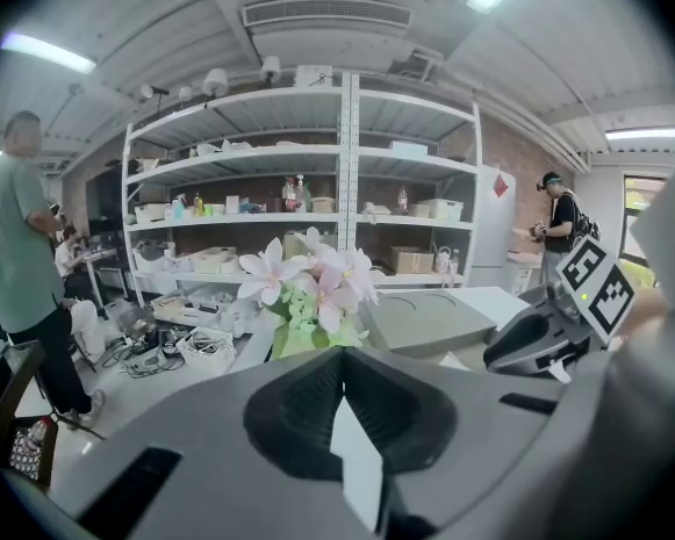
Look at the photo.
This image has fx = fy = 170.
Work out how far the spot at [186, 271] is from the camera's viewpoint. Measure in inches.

44

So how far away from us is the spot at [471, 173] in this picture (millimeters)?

1010

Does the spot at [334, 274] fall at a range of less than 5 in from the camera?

no

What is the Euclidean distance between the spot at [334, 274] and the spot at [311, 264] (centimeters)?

3

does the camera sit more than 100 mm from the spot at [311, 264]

yes

